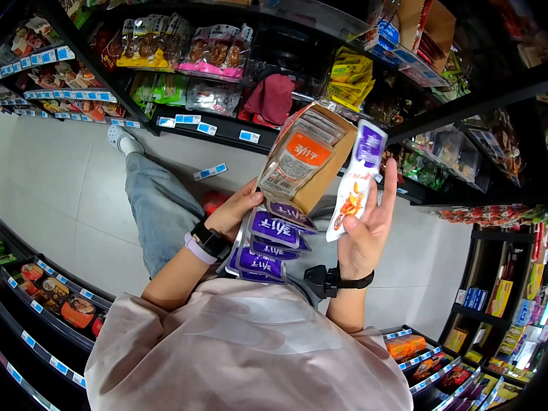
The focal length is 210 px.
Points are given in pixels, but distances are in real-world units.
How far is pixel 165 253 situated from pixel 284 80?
0.48 m

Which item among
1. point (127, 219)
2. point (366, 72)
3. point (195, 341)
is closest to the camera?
point (195, 341)

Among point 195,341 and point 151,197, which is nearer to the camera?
point 195,341

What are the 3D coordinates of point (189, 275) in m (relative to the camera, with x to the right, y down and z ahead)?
(-0.134, 0.114, 0.304)

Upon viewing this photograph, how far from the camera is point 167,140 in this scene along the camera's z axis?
2.972ft

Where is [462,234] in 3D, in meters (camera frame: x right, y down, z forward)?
(2.026, 0.345, 1.559)

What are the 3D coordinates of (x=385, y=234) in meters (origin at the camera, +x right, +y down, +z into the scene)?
(0.144, 0.039, 0.242)

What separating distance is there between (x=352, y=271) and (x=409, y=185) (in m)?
1.02

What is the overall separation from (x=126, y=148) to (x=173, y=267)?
30.25 inches

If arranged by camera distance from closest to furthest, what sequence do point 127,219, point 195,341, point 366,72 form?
point 195,341 → point 366,72 → point 127,219

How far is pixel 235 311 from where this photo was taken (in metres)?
0.26

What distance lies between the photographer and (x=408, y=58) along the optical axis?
9.46 inches

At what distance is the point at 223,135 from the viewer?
0.82m

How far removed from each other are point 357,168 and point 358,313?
0.861ft

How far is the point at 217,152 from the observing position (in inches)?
37.99

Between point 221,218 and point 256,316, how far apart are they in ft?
0.50

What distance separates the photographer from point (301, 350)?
0.21m

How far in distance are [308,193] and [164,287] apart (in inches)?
11.06

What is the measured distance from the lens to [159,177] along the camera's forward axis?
0.54 metres

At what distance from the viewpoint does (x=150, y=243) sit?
42.0cm

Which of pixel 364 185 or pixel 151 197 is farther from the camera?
pixel 151 197

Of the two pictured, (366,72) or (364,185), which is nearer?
(364,185)

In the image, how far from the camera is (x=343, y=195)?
202 mm
